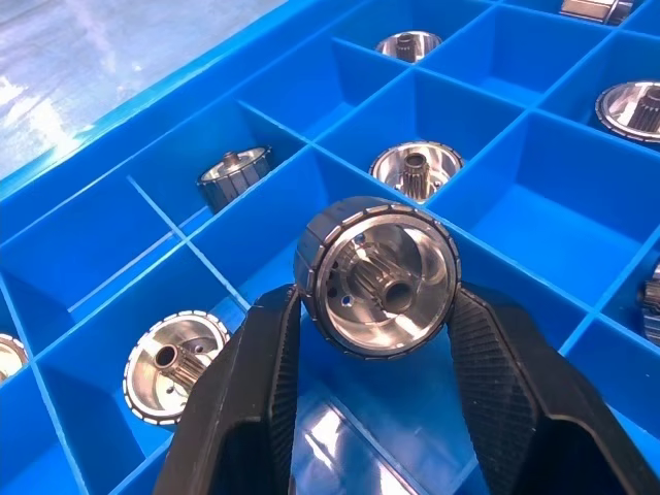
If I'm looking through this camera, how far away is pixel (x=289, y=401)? 2.8 inches
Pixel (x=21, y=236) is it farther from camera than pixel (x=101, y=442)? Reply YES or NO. YES
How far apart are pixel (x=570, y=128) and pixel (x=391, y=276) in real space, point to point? 3.6 inches
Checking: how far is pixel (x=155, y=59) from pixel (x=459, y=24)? 9.7 inches
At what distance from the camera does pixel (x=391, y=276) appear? 3.4 inches
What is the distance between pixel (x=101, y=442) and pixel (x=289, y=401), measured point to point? 3.0 inches
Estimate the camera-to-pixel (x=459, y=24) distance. 7.7 inches
